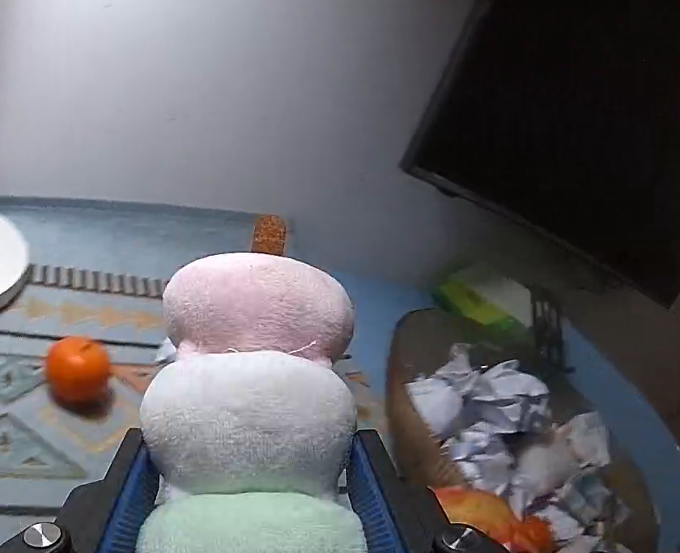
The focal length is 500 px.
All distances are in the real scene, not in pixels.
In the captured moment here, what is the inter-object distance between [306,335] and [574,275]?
2.868 feet

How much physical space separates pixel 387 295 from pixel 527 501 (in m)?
0.348

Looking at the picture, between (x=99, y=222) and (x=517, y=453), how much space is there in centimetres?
38.8

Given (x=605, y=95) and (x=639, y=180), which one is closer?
(x=605, y=95)

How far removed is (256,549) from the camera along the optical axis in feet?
0.274

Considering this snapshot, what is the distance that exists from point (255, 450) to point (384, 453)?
3.0 cm

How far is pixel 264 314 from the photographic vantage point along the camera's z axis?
0.127m

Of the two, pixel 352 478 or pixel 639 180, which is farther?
pixel 639 180

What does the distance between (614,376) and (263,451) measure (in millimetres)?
589

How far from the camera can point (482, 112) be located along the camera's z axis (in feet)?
1.399

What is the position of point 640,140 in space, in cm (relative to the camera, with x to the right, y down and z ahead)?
(41.8, -18.8, 57.4)

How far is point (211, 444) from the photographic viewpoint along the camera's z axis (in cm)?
9.8

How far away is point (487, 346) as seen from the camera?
0.426 m

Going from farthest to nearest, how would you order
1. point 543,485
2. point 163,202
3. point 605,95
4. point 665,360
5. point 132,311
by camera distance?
point 665,360
point 605,95
point 163,202
point 132,311
point 543,485

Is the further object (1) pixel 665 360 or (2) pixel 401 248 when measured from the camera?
(1) pixel 665 360

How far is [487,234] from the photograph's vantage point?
2.259ft

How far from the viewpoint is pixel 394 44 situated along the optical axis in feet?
1.539

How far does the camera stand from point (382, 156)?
536 millimetres

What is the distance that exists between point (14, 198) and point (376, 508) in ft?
1.353

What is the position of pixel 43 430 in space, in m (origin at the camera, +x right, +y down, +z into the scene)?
(-0.153, 0.080, 0.217)

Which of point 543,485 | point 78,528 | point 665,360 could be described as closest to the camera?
point 78,528

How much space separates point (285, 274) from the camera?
138mm

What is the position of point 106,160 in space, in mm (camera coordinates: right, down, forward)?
(-200, -105, 393)
